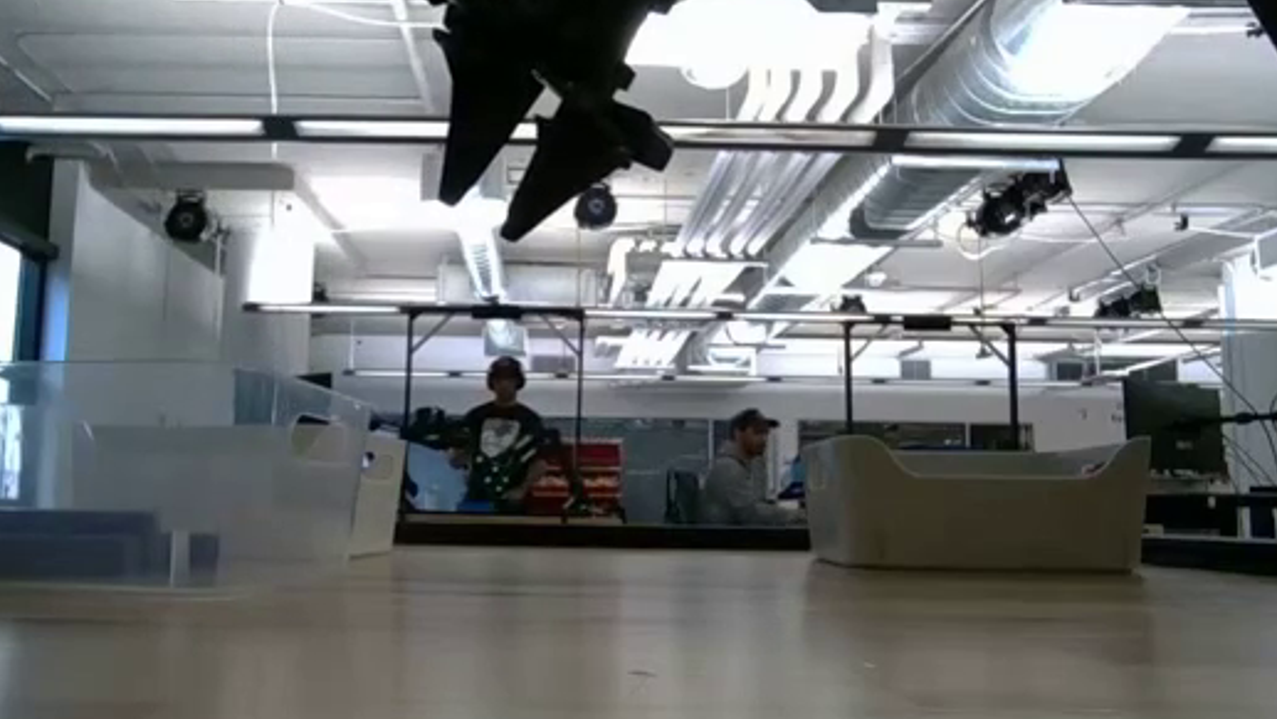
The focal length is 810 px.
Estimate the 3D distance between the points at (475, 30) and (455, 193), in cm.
7.4
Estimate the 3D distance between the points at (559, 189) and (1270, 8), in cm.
36.1
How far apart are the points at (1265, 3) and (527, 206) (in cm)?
38.0
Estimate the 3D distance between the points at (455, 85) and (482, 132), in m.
0.03
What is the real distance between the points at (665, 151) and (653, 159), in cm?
1.0
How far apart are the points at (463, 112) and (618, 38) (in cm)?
8.4
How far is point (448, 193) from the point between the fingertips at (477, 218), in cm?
2.9
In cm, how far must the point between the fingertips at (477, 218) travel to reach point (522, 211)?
2.9
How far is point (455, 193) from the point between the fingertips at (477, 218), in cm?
3.0
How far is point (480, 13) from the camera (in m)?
0.33
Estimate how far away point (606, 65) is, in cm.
39.8
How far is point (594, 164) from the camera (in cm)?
43.3
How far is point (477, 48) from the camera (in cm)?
36.4
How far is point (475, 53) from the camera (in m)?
0.36
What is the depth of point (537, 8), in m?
0.35
